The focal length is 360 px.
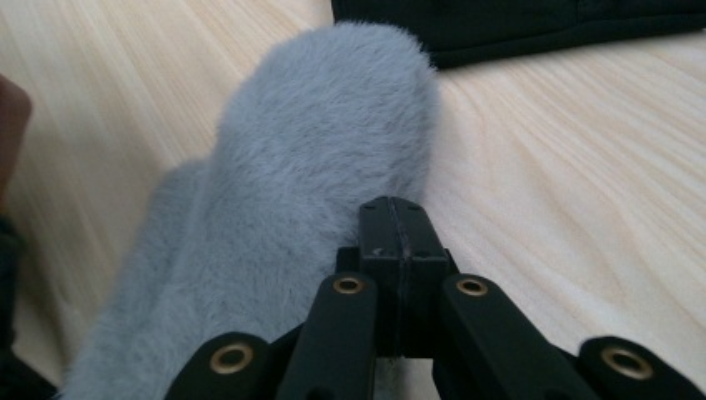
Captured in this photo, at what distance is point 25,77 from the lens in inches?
6.79

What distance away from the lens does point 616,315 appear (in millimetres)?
119

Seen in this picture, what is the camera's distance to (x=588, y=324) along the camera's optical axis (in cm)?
11.8

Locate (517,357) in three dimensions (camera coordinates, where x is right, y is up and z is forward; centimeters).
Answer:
(2.3, -2.2, 5.1)

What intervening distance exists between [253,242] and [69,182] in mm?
103

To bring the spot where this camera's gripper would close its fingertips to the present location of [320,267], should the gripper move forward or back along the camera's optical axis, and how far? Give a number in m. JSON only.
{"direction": "back", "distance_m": 0.018}

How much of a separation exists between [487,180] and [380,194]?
2.20 inches

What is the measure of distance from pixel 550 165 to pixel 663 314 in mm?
61

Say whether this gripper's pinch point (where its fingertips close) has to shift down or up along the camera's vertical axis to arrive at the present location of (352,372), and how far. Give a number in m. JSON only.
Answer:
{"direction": "down", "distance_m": 0.017}

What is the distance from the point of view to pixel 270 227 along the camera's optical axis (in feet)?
0.325

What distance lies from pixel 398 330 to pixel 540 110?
124 mm

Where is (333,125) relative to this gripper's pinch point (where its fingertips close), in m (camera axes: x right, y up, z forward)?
(-0.015, 0.030, 0.003)

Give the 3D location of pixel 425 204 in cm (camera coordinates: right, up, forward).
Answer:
(2.8, -0.2, 13.7)

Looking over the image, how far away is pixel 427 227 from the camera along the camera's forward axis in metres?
0.085

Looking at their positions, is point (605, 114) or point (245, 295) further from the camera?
point (605, 114)

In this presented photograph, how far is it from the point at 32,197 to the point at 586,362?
0.620 ft

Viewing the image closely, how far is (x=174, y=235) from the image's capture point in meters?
0.116

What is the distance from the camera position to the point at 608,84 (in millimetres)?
158

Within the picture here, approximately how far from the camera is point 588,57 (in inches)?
6.47

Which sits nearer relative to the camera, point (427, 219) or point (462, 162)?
point (427, 219)

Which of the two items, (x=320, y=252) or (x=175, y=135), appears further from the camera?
(x=175, y=135)

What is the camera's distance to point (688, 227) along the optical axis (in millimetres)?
130

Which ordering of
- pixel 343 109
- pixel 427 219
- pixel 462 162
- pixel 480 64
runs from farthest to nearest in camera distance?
pixel 480 64
pixel 462 162
pixel 343 109
pixel 427 219

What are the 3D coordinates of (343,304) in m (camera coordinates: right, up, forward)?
(-0.001, -0.018, 0.063)

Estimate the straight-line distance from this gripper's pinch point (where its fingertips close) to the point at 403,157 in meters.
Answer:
0.021

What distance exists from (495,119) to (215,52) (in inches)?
5.23

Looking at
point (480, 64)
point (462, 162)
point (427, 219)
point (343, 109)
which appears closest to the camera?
point (427, 219)
